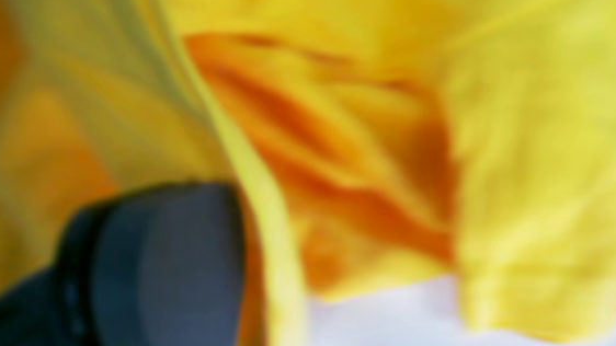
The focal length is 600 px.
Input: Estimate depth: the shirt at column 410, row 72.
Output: Somewhere near 173mm.
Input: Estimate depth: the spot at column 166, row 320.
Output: Somewhere near 79mm.
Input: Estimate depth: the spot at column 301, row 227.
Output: Somewhere near 178mm.
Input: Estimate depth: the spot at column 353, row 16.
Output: Somewhere near 181mm.
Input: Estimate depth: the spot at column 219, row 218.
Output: Somewhere near 98mm.
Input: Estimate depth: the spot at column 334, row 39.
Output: Somewhere near 182mm.
